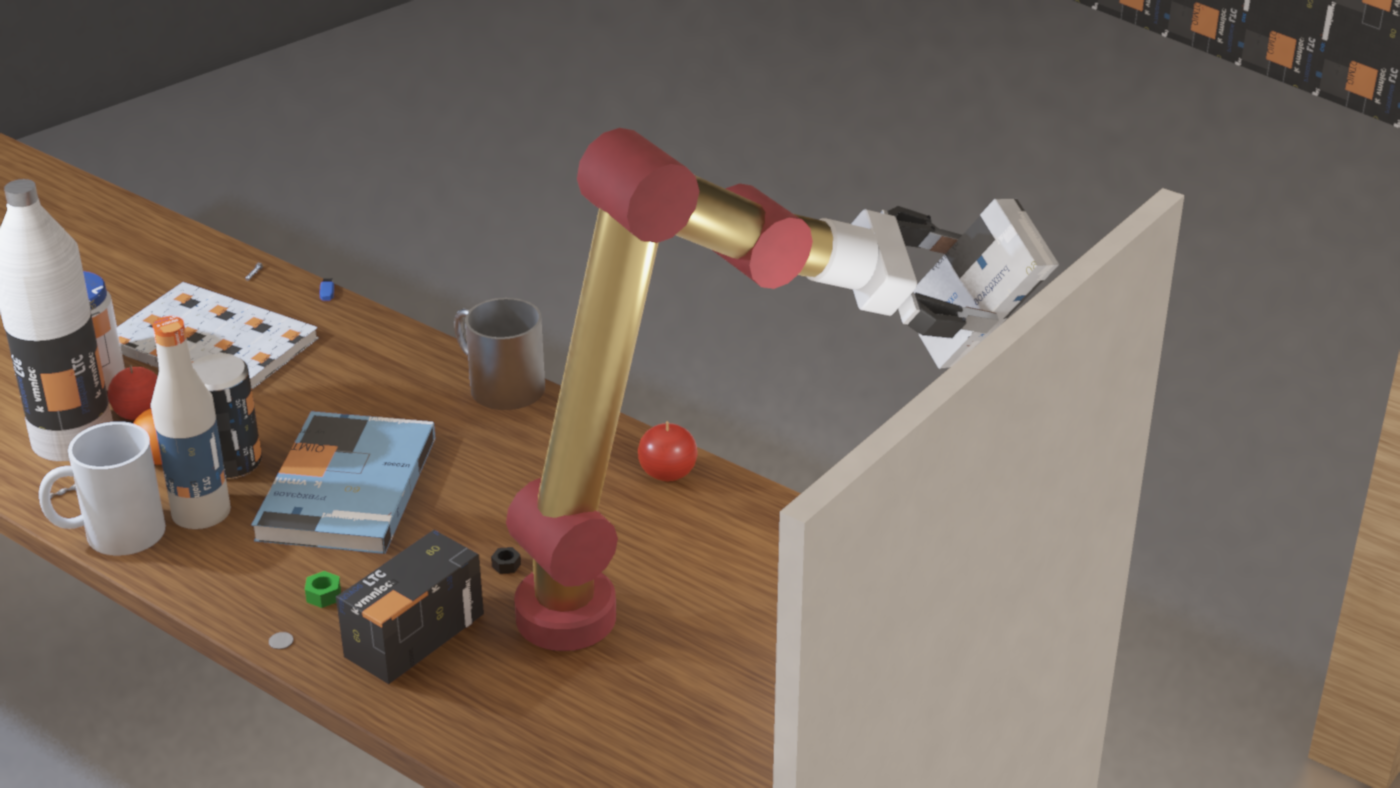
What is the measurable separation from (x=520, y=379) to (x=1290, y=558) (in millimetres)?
1631

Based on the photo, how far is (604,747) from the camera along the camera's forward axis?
190.1cm

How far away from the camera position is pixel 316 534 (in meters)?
2.130

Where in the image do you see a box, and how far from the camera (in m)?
(987,273), 2.128 m

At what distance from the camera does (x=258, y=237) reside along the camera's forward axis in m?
4.276

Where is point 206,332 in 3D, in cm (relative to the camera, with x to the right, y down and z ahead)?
(-57.1, -7.1, 243.7)

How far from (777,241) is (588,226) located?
7.707 feet

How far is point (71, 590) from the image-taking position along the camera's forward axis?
3369 millimetres

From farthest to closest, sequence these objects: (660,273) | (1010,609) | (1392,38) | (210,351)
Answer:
(1392,38) > (660,273) > (210,351) > (1010,609)

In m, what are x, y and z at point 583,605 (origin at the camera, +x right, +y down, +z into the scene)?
(-0.111, 0.201, 2.006)

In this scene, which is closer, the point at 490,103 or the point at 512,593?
the point at 512,593

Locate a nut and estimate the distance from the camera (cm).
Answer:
(322, 589), 208.2 cm

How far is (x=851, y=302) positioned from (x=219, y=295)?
178.9cm

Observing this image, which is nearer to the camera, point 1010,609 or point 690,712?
point 1010,609

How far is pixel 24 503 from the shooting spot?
2198mm

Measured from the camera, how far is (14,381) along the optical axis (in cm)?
238.2

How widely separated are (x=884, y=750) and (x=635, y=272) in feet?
1.550

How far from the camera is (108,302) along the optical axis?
2323mm

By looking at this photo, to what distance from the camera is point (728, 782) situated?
186.5 centimetres
